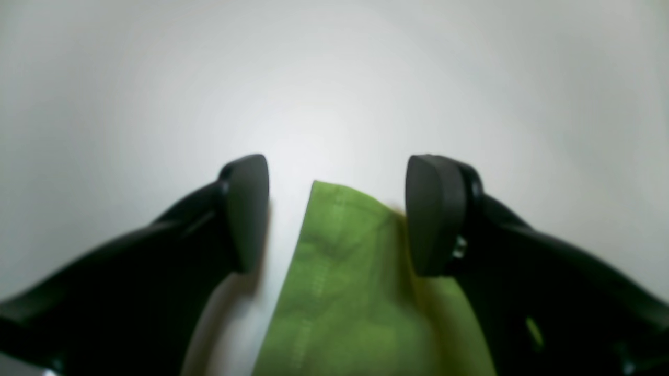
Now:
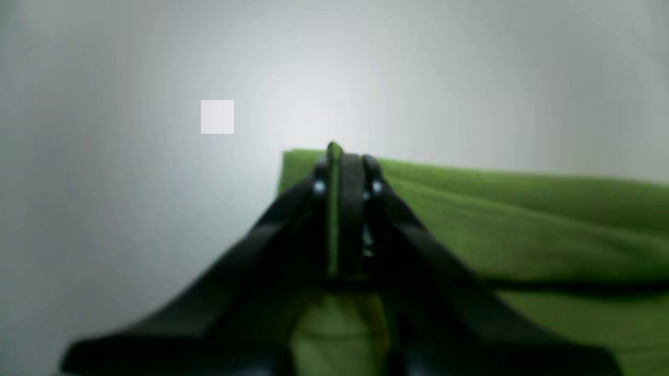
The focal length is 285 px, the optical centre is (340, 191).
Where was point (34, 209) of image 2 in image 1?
out of view
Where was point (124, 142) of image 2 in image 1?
out of view
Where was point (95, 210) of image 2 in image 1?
out of view
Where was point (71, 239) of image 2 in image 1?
out of view
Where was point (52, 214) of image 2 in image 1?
out of view
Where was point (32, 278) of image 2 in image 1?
out of view
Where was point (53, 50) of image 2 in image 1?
out of view
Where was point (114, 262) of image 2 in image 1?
out of view
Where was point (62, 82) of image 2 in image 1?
out of view
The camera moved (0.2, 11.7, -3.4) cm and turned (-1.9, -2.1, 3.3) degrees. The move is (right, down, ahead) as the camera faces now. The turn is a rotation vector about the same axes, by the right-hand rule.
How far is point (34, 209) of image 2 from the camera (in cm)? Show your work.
Match in image 1: out of view, so can't triangulate
Depth ≈ 13.6 cm
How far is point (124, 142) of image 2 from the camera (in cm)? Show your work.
Match in image 1: out of view, so can't triangulate
Depth ≈ 14.8 cm
